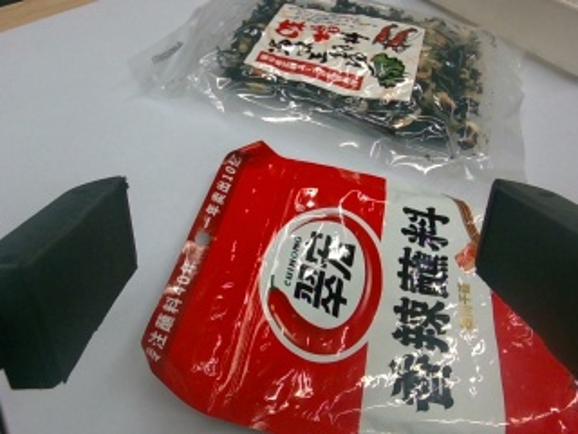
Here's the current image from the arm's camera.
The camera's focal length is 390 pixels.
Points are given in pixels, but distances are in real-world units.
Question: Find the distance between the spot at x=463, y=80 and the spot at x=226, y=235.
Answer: approx 213 millimetres

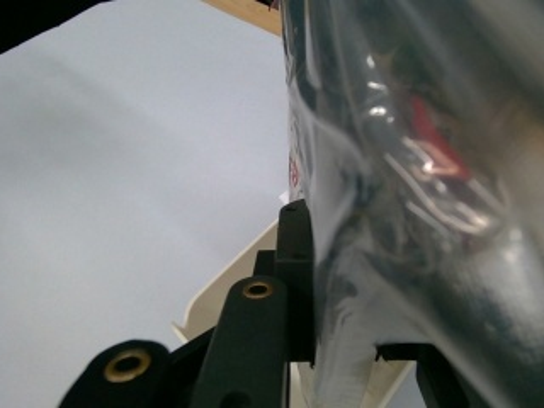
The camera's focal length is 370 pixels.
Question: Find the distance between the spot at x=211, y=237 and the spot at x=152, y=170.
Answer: approx 116 millimetres

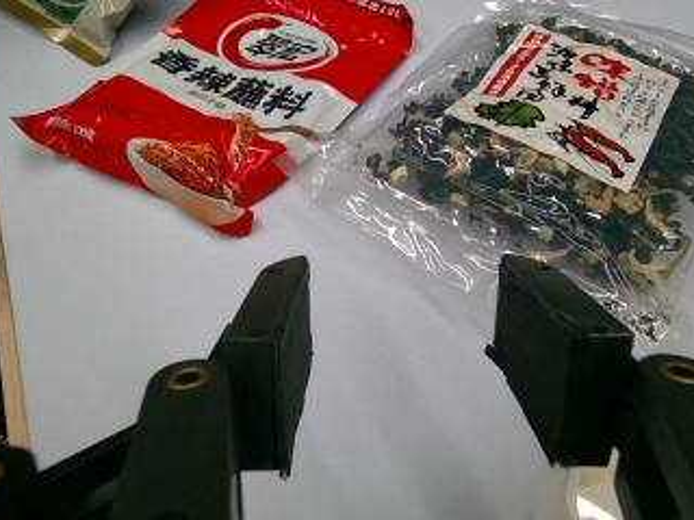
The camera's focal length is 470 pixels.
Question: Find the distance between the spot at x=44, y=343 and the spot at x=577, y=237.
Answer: approx 239 millimetres

